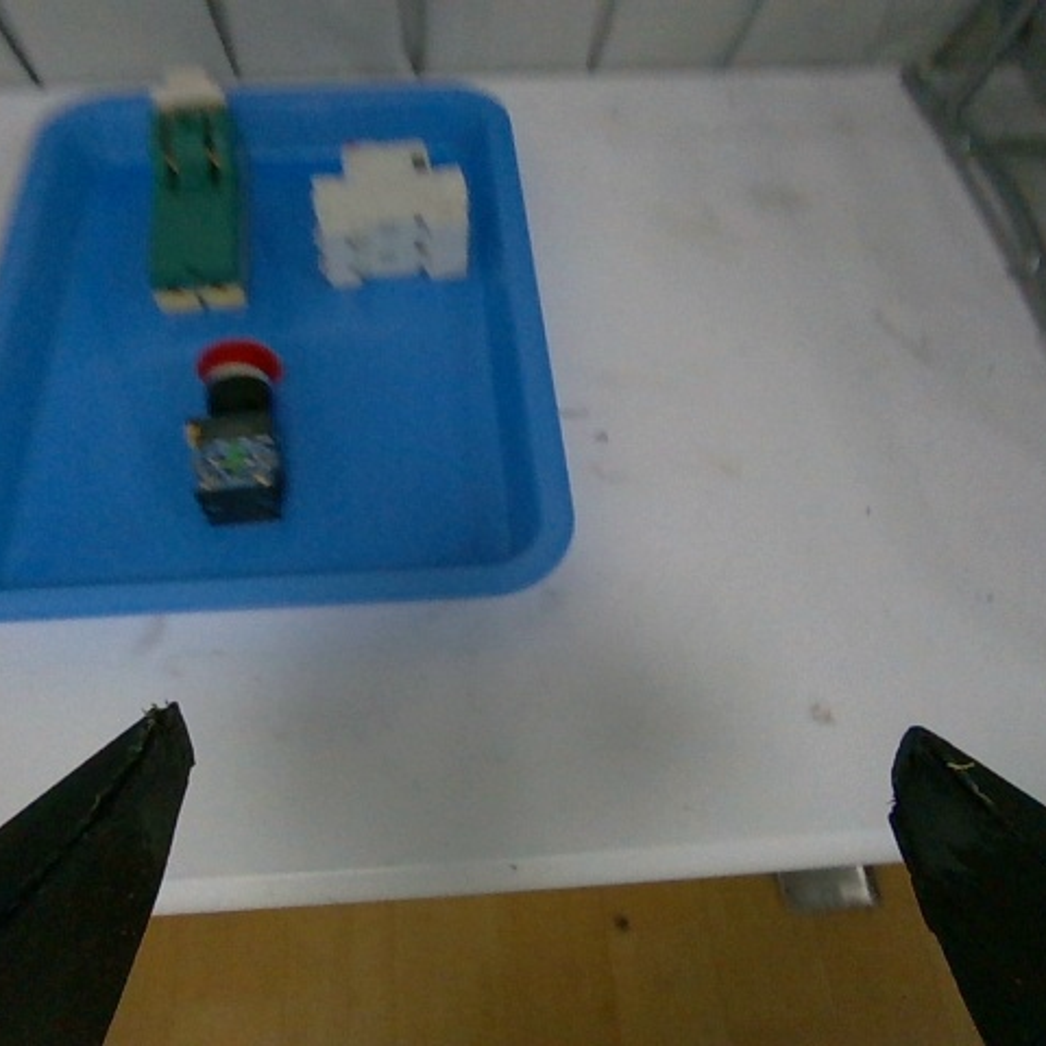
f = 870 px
Q1. How far should the jaws open to grab the white block at <391, 214>? Round it.
A1. 3 in

Q2. Please tell me the depth of the button at <238, 436> as seen from the camera. Round it.
A2. 14 in

Q3. In this picture, how far from the camera is the green-and-cream block at <195, 199>? Round it.
A3. 17 in

